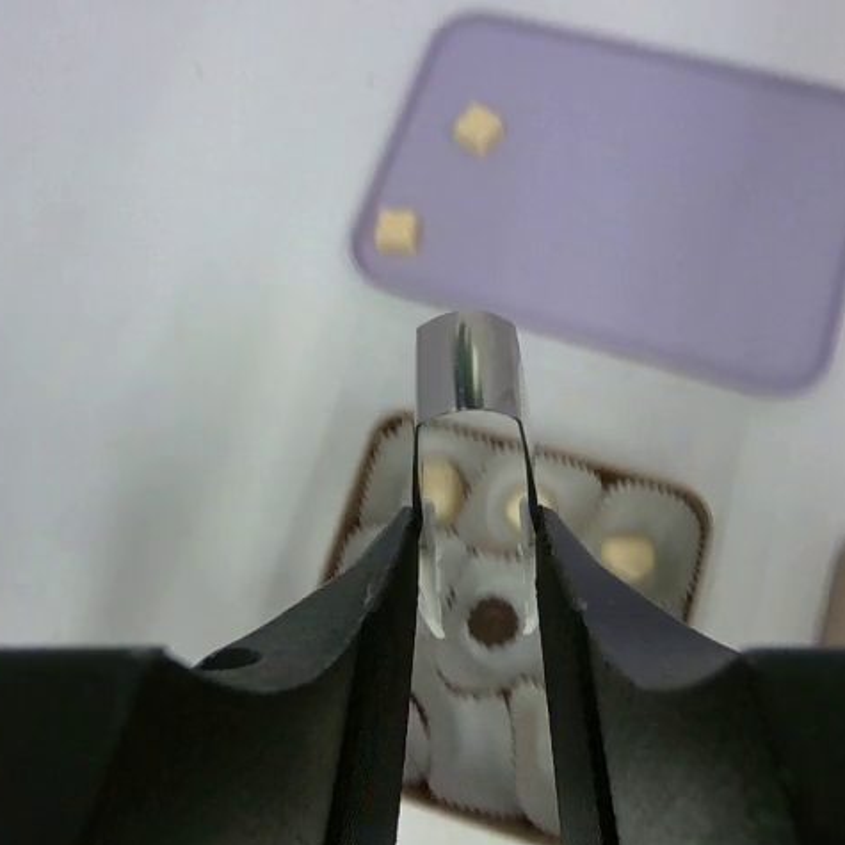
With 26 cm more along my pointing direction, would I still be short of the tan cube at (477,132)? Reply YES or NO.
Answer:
YES
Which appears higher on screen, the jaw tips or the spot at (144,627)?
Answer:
the jaw tips
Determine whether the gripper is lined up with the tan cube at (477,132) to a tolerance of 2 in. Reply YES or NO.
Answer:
NO
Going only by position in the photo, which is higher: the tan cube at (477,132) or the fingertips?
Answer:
the tan cube at (477,132)
